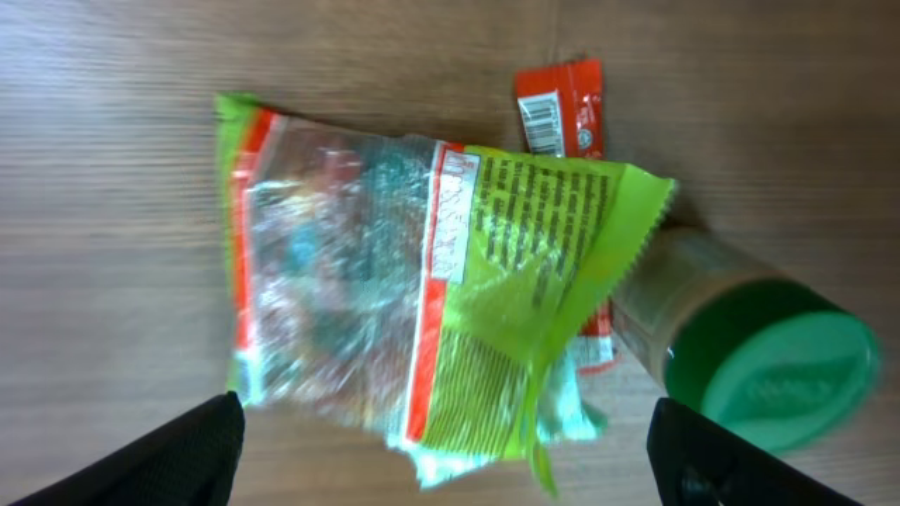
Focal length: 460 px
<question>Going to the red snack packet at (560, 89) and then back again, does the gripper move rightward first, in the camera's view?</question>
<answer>Yes.</answer>
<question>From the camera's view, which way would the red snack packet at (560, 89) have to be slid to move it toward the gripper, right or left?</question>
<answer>Left.</answer>
